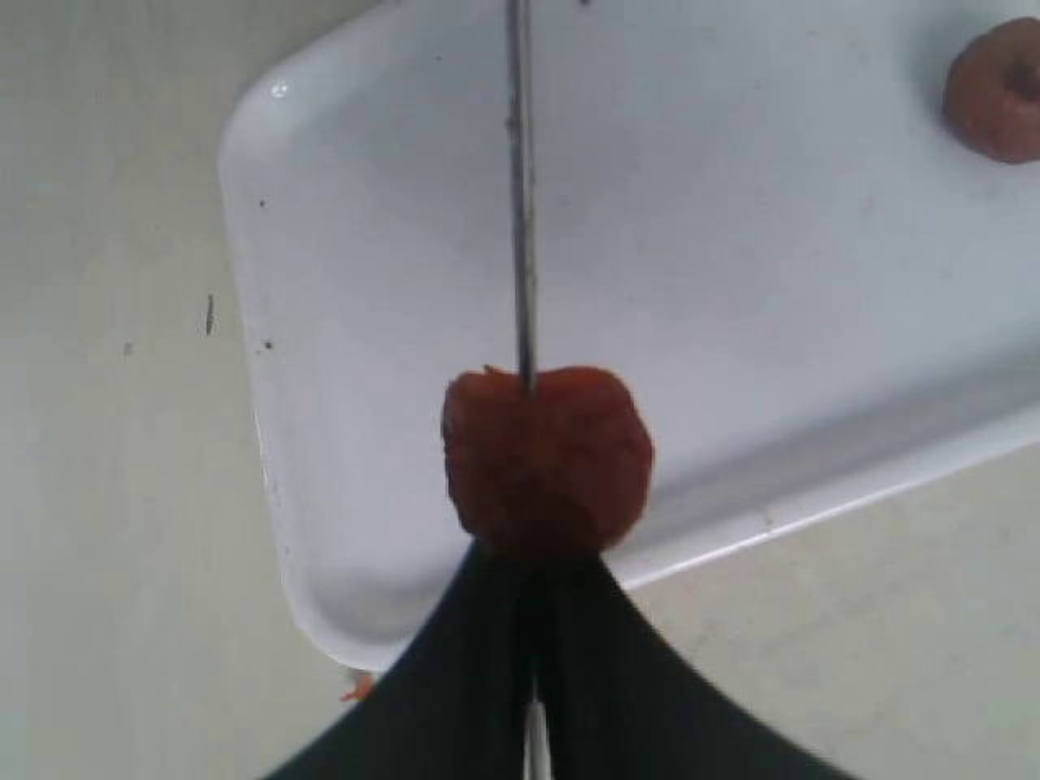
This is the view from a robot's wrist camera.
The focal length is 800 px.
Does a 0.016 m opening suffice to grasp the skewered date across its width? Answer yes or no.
No

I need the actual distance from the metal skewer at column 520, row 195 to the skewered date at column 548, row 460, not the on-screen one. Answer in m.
About 0.137 m, straight-line.

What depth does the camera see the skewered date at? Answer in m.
Somewhere near 0.098 m.

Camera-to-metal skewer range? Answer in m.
Somewhere near 0.223 m.

